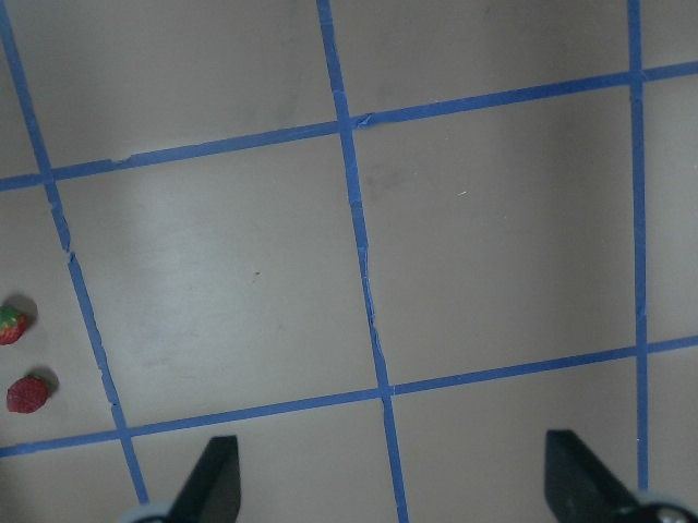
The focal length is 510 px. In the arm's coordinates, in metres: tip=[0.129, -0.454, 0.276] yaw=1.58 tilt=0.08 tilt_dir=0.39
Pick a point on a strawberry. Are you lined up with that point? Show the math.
Strawberry: pixel (13, 321)
Spot straight below the gripper: (357, 271)
Error right in the image ≈ -0.288 m
Error up in the image ≈ -0.033 m
Image right, in the arm's axes = (cos(yaw), sin(yaw)) = (cos(1.58), sin(1.58)) = (-0.009, 1.000)
Image up, in the arm's axes = (-sin(yaw), cos(yaw)) = (-1.000, -0.009)
Move = error right * image right + error up * image up = -0.288 * (-0.009, 1.000) + (-0.033) * (-1.000, -0.009) = (0.036, -0.288) m
Goal = tip + move = (0.129, -0.454) + (0.036, -0.288) = (0.165, -0.742) m
Length of the move = sqrt(0.036^2 + (-0.288)^2) = 0.290 m
Lined up (within 0.02 m)? 0.290 >= 0.02, so no
